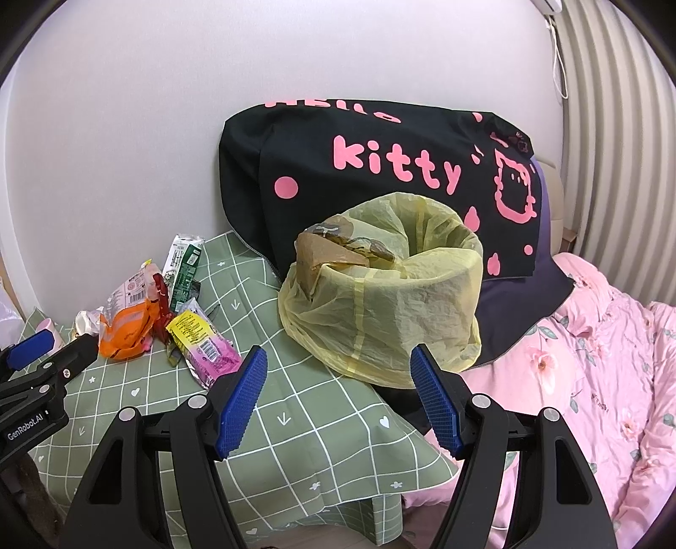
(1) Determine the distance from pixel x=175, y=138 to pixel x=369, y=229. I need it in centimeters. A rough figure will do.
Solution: 37 centimeters
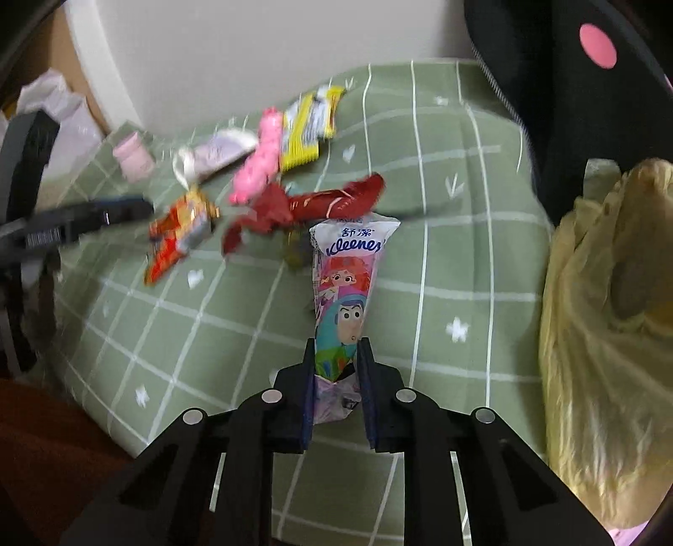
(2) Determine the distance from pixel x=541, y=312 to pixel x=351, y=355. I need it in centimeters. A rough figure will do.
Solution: 11 centimeters
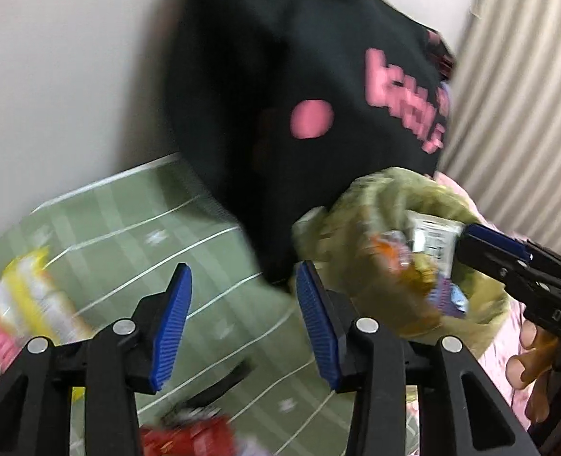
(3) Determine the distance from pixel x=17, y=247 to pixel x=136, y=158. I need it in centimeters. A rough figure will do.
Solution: 15 centimeters
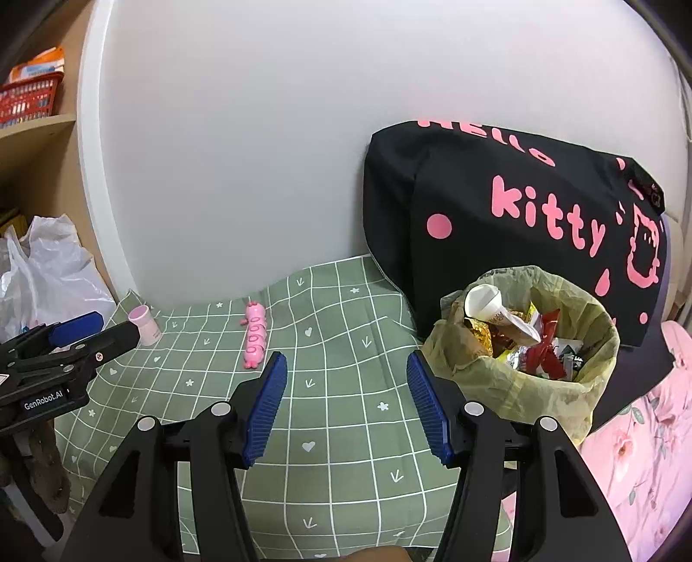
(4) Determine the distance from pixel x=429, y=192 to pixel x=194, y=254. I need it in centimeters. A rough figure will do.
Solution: 43 centimeters
